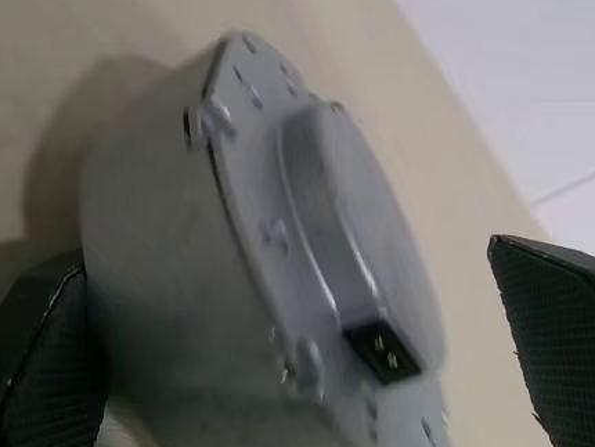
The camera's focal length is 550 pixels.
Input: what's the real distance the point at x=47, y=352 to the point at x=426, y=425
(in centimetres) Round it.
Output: approximately 7 cm
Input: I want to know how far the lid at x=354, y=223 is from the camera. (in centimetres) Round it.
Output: approximately 8 cm
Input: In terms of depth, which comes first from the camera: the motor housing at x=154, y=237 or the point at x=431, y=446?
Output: the motor housing at x=154, y=237
